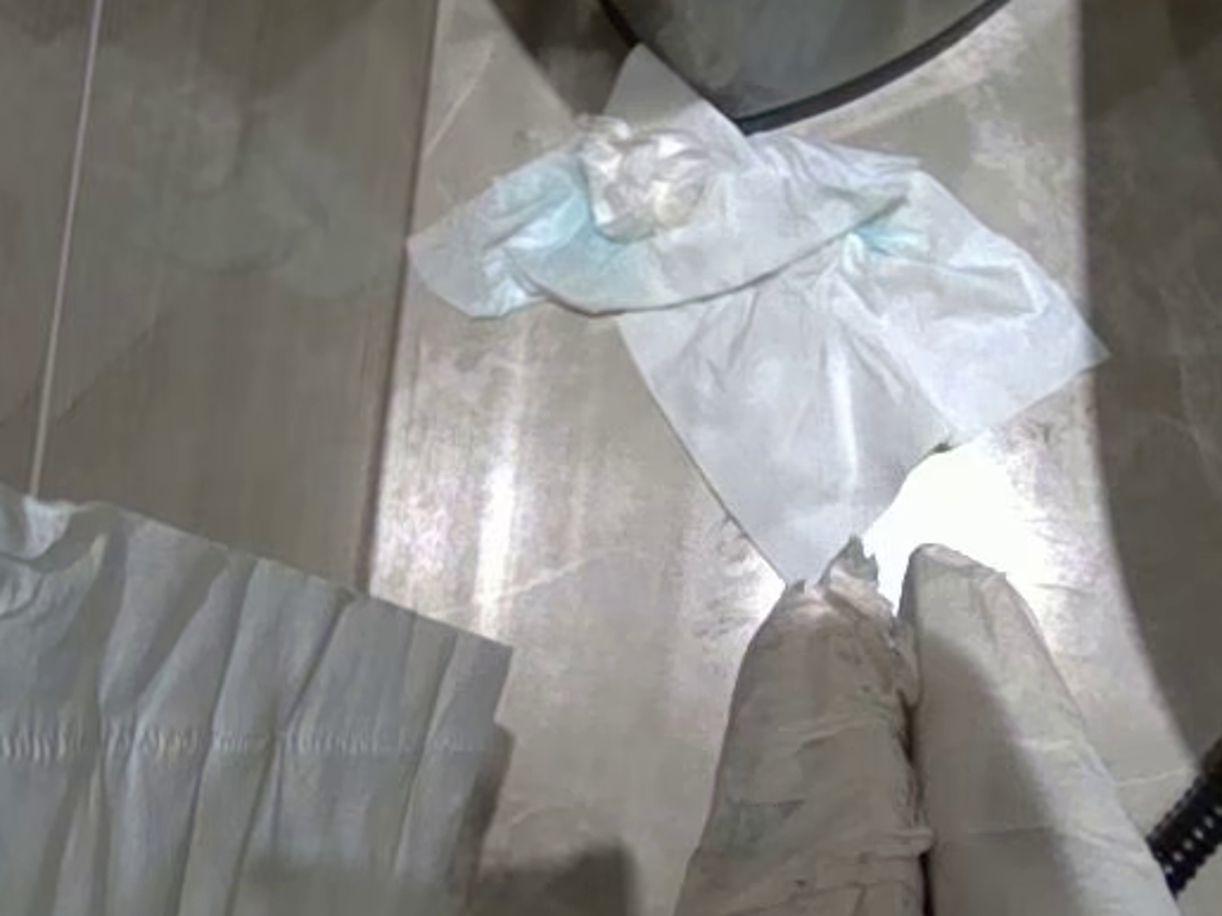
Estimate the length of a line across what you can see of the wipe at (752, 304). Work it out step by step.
Actual size ~ 13.5 cm
Opposite edges: (665, 412), (875, 154)
Size in the image = sqrt((875 - 665)**2 + (412 - 154)**2) = 333 px
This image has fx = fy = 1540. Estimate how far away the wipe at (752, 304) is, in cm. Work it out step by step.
Distance from the camera = focal length * actual size / size in the image = 1540 * 13.5 / 333 = 62.4 cm
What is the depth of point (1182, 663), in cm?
63.0
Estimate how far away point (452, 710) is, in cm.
32.3
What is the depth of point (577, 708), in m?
0.626
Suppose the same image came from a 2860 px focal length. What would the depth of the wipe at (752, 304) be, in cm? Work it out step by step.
Distance from the camera = focal length * actual size / size in the image = 2860 * 13.5 / 333 = 115.9 cm
